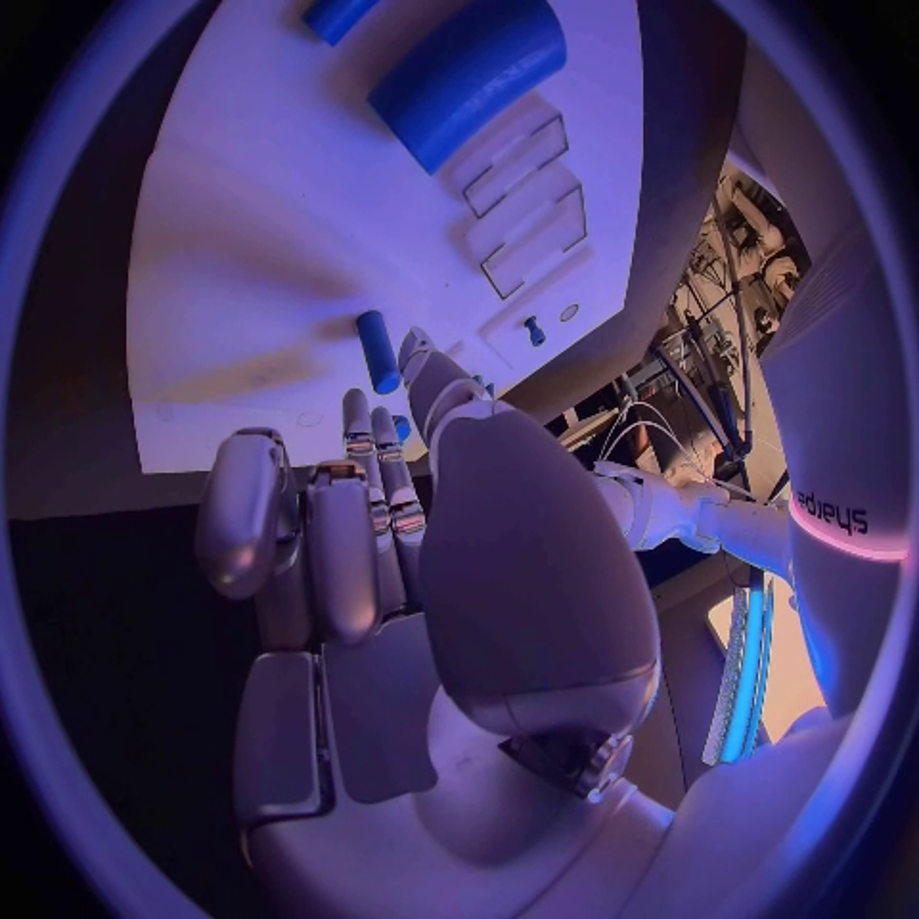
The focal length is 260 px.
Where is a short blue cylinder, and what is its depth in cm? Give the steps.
Pixel: (378, 349)
Opposite edges: (368, 313), (389, 392)
Apparent size = sqrt((389 - 368)^2 + (392 - 313)^2) = 82 px
Actual size ≈ 4.3 cm
Depth = focal length * actual size / apparent size = 260 * 4.3 / 82 = 13.6 cm
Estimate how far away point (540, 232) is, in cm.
12.3
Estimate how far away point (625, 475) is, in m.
0.36
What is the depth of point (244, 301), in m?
0.10
